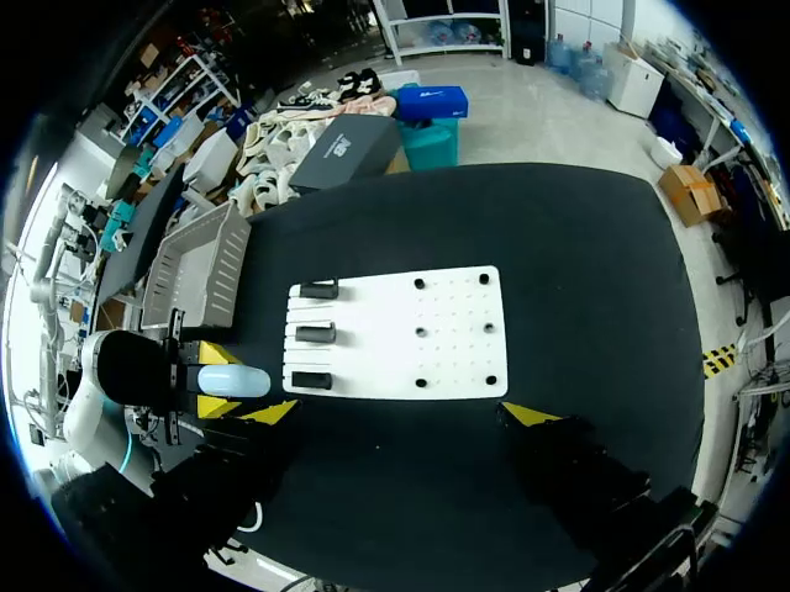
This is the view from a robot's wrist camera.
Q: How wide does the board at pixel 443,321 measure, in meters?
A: ~0.159 m.
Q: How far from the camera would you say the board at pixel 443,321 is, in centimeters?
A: ~30.7 cm.
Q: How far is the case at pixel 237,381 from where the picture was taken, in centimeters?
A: ~14.3 cm.
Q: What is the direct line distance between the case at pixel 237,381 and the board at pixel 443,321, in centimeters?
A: ~23.1 cm.
